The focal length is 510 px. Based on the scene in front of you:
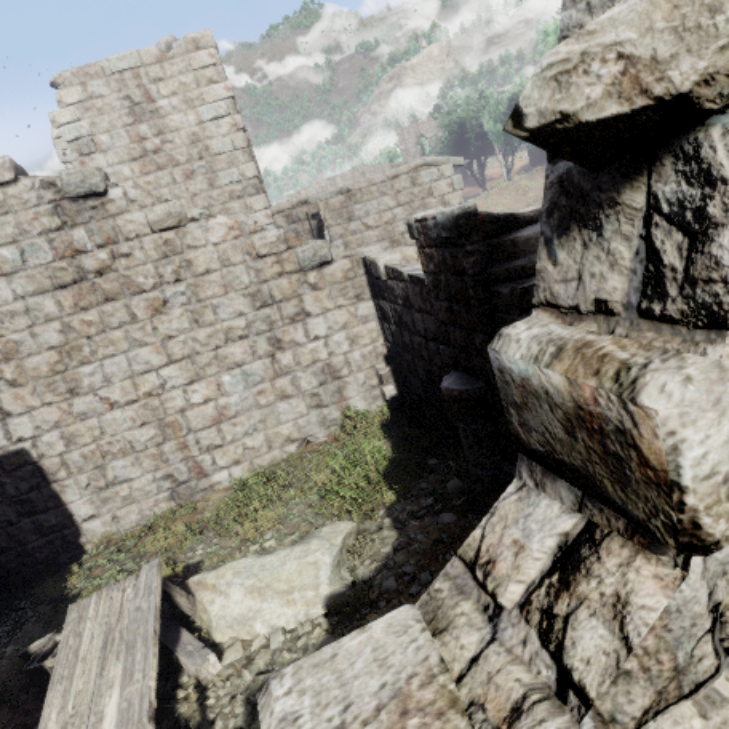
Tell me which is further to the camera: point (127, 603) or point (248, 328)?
point (248, 328)

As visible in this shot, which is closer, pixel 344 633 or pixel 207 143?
pixel 344 633

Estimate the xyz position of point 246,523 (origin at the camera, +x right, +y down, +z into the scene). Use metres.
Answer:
(-1.95, 2.60, 8.48)

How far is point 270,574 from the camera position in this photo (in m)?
6.61

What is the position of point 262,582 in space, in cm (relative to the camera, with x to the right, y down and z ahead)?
(-129, 274, 654)

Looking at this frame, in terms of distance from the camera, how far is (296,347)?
10.3 metres

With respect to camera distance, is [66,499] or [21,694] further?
[66,499]

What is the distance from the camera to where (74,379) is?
361 inches

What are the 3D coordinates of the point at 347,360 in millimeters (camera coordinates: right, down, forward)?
(-366, -111, 10733)

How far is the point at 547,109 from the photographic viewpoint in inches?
55.1

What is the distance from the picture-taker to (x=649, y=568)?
142 centimetres

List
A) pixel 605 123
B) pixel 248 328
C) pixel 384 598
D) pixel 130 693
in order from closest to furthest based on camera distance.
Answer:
1. pixel 605 123
2. pixel 130 693
3. pixel 384 598
4. pixel 248 328

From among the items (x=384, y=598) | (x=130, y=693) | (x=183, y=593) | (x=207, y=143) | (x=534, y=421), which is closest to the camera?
(x=534, y=421)

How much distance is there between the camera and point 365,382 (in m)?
11.0

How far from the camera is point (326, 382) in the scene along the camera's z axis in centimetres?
1068

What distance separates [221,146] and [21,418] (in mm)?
8360

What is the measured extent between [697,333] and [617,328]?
249 mm

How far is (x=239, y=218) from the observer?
9.70 m

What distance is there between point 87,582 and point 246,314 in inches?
214

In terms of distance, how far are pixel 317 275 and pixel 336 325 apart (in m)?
1.09

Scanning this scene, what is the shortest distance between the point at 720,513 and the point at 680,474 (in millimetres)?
149

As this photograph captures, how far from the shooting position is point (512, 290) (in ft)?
16.8

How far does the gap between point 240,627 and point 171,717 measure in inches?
42.8
